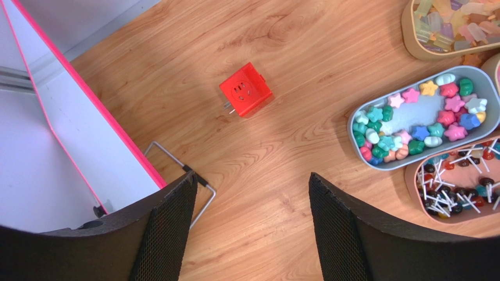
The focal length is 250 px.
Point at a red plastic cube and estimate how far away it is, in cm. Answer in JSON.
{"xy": [245, 89], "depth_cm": 37.2}
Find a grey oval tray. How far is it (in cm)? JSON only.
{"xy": [410, 112], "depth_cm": 38.3}
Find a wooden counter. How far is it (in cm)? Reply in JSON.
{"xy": [281, 170], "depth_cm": 42.9}
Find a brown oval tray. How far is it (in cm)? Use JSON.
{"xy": [409, 186], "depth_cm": 37.8}
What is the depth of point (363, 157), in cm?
37.1
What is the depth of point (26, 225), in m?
0.404
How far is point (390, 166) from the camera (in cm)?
36.7
